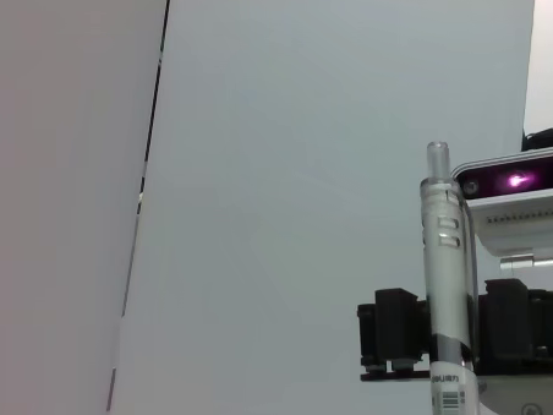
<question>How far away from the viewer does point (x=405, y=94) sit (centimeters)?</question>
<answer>78.2 cm.</answer>
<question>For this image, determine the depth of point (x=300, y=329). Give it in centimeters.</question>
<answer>77.3 cm.</answer>
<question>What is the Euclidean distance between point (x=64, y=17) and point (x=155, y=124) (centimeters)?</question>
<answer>19.0 cm.</answer>
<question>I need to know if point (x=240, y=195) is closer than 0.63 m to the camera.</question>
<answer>Nope.</answer>
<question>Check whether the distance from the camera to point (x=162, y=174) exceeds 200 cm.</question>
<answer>Nope.</answer>
